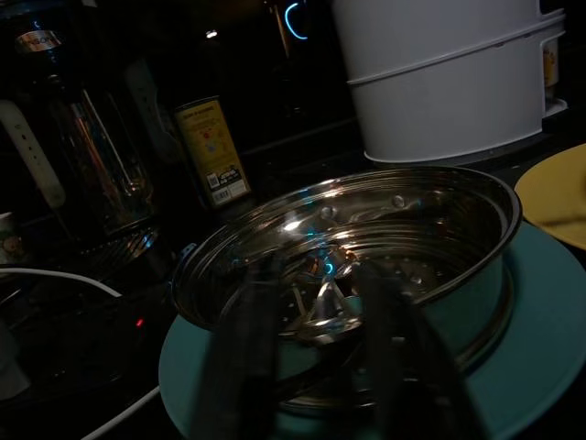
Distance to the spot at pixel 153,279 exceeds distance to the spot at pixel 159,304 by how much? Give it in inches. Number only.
4.0

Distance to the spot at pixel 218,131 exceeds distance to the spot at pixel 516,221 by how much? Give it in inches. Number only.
14.8

